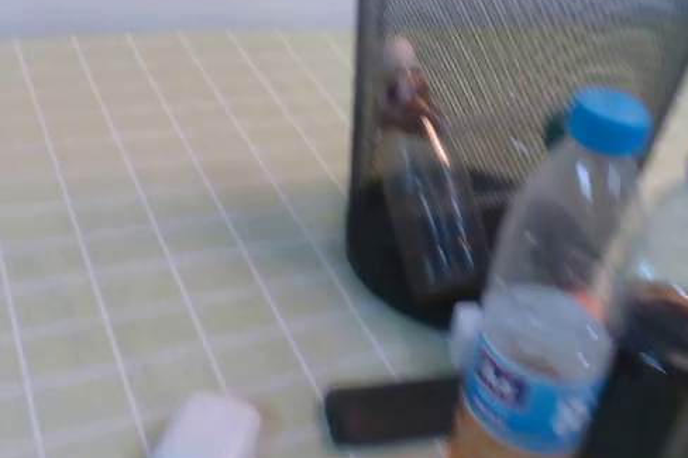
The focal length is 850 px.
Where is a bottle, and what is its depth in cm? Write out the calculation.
Pixel: (533, 376)
Edge pixels: (487, 289), (599, 318)
Span in pixels = √((599 - 487)² + (318 - 289)²) = 116 px
Physical span ≈ 5.2 cm
Depth = focal length × physical span / span in pixels = 850 × 5.2 / 116 = 38.1 cm
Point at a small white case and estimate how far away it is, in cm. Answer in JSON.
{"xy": [202, 457], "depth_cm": 41.7}
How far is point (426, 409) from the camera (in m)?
0.477
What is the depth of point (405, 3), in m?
0.455
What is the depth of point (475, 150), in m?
0.498
